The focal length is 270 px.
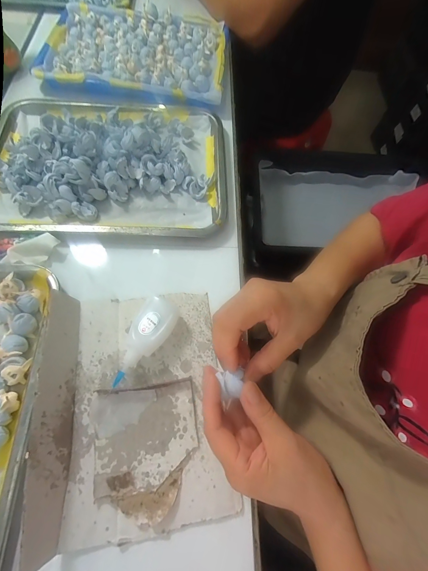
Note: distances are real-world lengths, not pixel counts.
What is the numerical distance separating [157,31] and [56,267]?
1.695ft

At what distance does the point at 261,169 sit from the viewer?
73.6 centimetres

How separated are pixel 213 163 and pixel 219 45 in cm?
30.0

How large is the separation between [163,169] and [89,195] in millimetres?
111

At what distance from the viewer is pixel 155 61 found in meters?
0.499

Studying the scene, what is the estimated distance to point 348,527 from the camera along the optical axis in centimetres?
19.6

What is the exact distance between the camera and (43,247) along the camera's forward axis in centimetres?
33.8

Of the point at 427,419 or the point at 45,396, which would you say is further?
the point at 45,396

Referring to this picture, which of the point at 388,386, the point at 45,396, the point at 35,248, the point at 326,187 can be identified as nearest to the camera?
the point at 388,386

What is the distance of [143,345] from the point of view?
283 millimetres

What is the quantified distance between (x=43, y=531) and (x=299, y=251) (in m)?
0.554

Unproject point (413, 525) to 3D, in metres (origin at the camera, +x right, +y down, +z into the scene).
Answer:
(0.122, 0.147, 0.163)

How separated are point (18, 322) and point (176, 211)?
0.242m

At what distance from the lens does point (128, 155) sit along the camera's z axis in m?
0.389

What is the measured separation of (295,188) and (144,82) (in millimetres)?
484

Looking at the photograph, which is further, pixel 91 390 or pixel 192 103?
pixel 192 103

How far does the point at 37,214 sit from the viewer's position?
364 millimetres

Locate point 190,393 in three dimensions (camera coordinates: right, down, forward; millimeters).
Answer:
(-26, 117, 286)

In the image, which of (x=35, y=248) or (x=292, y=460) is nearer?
(x=292, y=460)

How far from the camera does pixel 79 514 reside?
9.33 inches

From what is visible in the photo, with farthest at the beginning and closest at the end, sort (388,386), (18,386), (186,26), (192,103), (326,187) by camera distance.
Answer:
1. (326,187)
2. (186,26)
3. (192,103)
4. (18,386)
5. (388,386)

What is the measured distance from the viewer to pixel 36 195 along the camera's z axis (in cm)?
36.2

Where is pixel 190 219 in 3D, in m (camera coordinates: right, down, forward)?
(-0.035, -0.096, 0.392)
